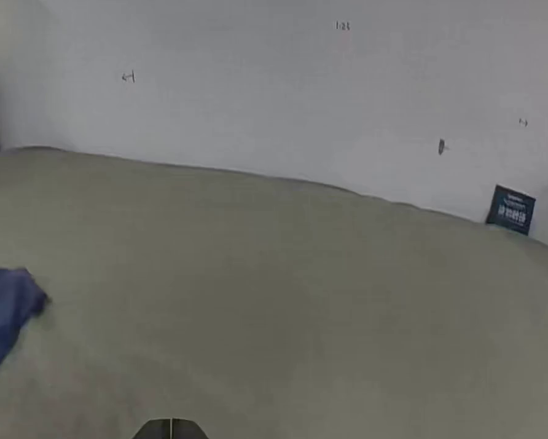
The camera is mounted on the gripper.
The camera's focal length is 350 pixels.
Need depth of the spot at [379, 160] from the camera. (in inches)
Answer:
40.2 inches.
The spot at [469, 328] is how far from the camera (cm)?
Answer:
43.2 centimeters.
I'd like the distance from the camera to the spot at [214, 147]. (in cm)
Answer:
105.5 centimeters.
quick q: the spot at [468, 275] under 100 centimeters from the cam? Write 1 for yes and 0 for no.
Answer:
1
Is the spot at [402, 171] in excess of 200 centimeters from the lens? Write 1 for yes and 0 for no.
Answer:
0
